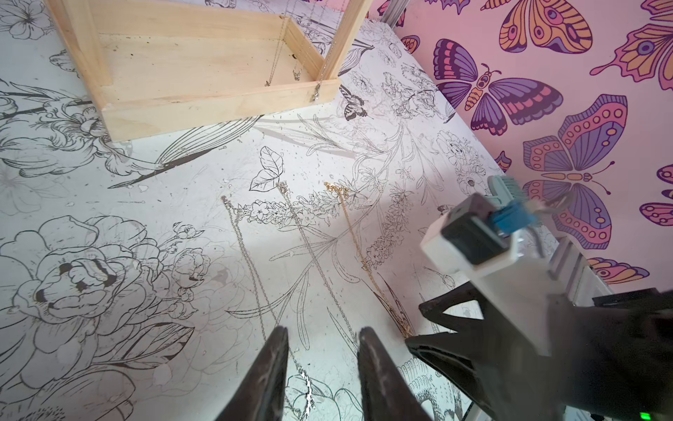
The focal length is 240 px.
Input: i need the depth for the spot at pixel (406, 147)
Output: 43.6 cm
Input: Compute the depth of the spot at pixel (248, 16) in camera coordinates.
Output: 35.9 cm
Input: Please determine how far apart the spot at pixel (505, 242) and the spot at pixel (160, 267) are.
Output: 25.1 cm
